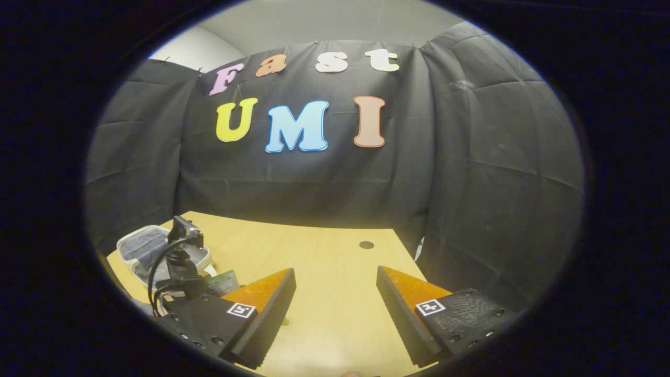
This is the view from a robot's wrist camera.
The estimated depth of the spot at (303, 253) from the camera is 20.5 inches.
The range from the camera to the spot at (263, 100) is 30.5 inches.
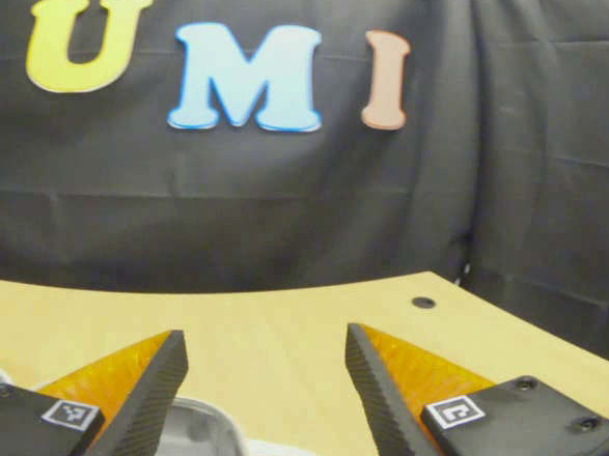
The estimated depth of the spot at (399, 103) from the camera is 35.7 inches.
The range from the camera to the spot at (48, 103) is 25.4 inches.
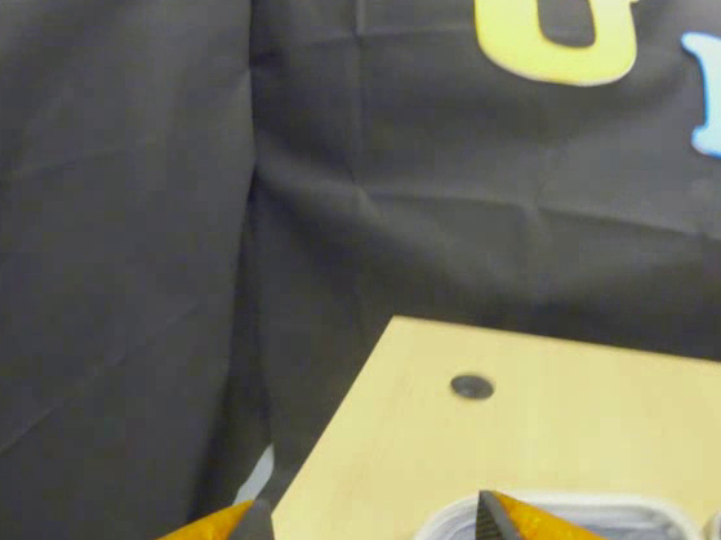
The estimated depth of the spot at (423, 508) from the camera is 13.4 inches.
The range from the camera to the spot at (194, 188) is 33.1 inches.
